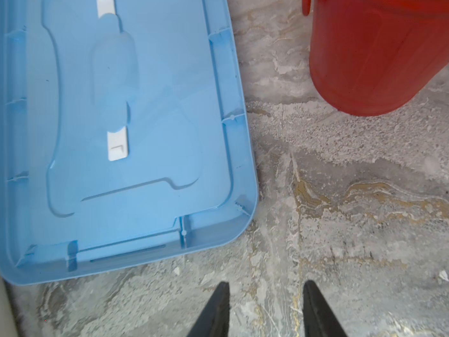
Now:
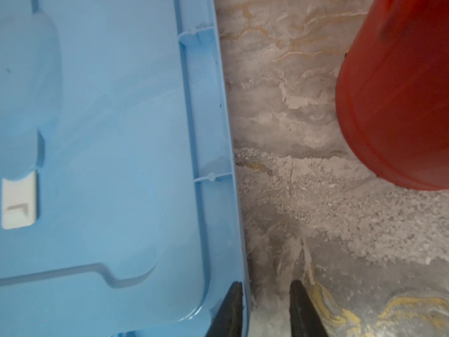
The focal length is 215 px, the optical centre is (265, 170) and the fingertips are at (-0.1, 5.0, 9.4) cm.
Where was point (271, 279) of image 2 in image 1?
[272, 180]
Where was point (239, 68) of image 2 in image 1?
[247, 52]
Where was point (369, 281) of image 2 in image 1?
[335, 176]
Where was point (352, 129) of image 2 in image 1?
[317, 80]
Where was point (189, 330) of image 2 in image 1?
[222, 215]
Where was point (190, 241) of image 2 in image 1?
[220, 160]
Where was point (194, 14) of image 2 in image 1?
[217, 21]
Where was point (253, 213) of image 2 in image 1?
[259, 141]
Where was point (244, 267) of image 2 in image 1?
[254, 173]
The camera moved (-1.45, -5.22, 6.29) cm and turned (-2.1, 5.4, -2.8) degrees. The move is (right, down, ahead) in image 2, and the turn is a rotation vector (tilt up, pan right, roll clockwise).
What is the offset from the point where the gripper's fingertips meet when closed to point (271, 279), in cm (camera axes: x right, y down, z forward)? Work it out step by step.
In image 1: (272, 180)
Lens distortion: small
Without the rotation = (272, 180) rotated by (2.1, -5.4, 2.8) degrees = (251, 172)
Disparity in y = 172 − 279 = -107 px
Pixels from centre = 172 − 170 = 2 px
Depth = (focal length × move down − pixels from centre × move ahead) / disparity = (215 × (-5.22) − 2 × 6.29) / (-107) = (-1122.3 − 12.58) / (-107) = -1134.88 / (-107) = 10.6 cm
Right of the camera ≈ 0.3 cm
Down from the camera ≈ 5.1 cm
Offset = (right, down, depth) − fingertips = (0.3, 5.1, 10.6) − (-0.1, 5.0, 9.4) = (0.4, 0.1, 1.2) cm
Between the fingers? maybe
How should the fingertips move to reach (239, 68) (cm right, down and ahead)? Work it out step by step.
In image 1: (247, 52)
Lens distortion: small, but non-square pixels can throw off triangulation
Estimated depth ≈ 12.4 cm
Right of the camera ≈ -1.5 cm
Down from the camera ≈ -5.5 cm
Offset = (right, down, depth) − fingertips = (-1.5, -5.5, 12.4) − (-0.1, 5.0, 9.4) = (-1.4, -10.5, 3.0) cm
Between the fingers? no
